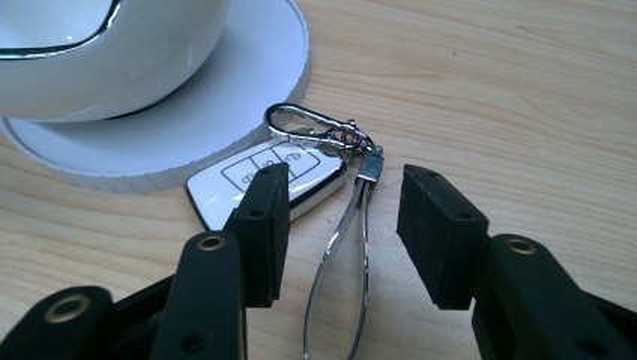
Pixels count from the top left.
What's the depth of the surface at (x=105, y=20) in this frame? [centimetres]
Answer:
9.8 centimetres
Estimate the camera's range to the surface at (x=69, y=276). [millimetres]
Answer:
135 millimetres
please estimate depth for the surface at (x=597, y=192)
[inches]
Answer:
6.0 inches
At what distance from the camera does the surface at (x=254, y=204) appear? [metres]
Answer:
0.081 metres
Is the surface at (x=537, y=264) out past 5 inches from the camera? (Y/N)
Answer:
N
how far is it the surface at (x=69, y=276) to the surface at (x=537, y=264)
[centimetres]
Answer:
16.5 centimetres
